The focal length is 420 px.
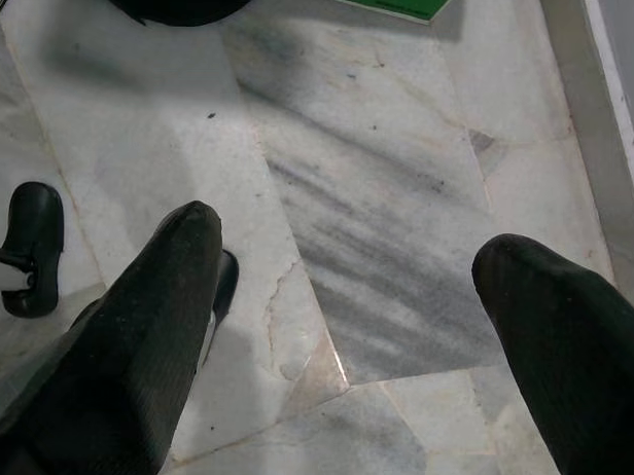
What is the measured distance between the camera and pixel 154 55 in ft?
1.962

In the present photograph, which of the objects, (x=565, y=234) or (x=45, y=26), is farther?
(x=565, y=234)

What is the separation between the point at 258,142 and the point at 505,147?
394mm

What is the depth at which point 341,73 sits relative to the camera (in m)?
0.633

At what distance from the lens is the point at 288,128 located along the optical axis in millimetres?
629

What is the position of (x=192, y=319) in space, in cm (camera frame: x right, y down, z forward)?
(-2.4, 1.6, 8.1)

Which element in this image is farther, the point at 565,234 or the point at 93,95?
the point at 565,234

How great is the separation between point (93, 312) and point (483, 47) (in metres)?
0.731

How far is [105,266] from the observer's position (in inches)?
23.94

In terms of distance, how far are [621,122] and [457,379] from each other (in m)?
0.459

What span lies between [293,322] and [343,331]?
0.259 feet

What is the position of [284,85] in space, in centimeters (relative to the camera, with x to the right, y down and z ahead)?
(-4.9, -22.7, 62.5)

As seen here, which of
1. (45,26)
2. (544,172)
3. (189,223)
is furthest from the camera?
(544,172)

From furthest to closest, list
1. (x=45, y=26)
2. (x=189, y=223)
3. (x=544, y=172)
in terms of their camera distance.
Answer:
(x=544, y=172) > (x=45, y=26) > (x=189, y=223)

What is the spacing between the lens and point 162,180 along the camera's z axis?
2.004 feet

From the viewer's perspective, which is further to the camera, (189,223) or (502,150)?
(502,150)

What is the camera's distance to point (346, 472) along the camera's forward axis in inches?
26.52

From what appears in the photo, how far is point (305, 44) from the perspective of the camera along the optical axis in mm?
623

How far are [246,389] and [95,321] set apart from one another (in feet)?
2.054

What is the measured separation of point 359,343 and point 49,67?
0.603 m

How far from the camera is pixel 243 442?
646mm

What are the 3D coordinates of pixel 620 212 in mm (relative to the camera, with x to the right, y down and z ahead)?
(472, -39, 650)

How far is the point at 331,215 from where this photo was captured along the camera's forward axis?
0.645 m
